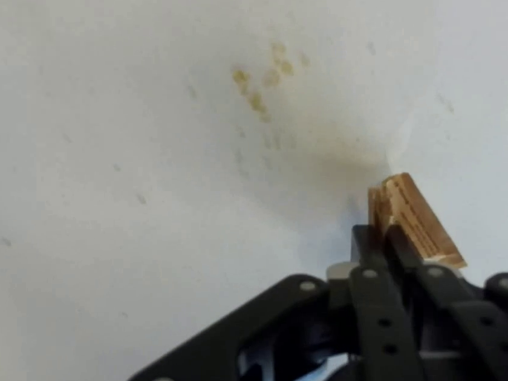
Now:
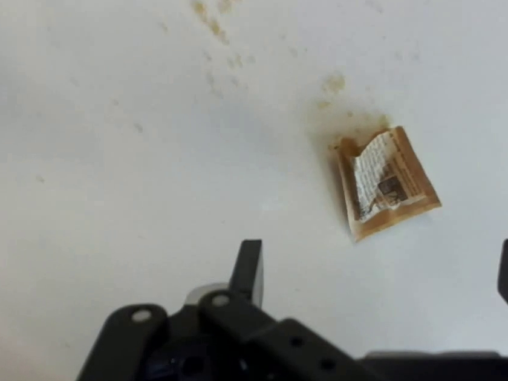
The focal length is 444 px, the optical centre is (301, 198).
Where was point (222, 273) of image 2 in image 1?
hidden
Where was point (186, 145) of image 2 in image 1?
[193, 225]
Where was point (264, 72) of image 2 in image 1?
[302, 158]
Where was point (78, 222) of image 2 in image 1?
[44, 293]
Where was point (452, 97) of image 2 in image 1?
[505, 210]
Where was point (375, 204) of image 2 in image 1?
hidden
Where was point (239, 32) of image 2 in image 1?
[281, 111]
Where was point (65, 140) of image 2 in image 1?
[40, 202]
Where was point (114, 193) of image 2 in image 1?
[95, 267]
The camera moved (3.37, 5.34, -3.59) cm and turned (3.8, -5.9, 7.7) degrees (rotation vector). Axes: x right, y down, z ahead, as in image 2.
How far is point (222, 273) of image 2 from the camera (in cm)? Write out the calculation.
Same point in image 1: hidden, so can't triangulate
Estimated depth ~ 24.5 cm
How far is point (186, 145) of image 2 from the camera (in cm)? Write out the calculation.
Same point in image 1: (193, 225)
Lens distortion: small
With the camera's turn undone = (193, 225) rotated by (-3.8, 5.9, -7.7) degrees = (246, 265)
Shift in y = 265 - 145 = 120 px
Pixels from centre = 265 - 198 = 67 px
Depth = (focal length * move down - pixels from centre * move ahead) / shift = (444 * 5.34 - 67 * (-3.59)) / 120 = (2370.96 - (-240.53)) / 120 = 2611.49 / 120 = 21.8 cm
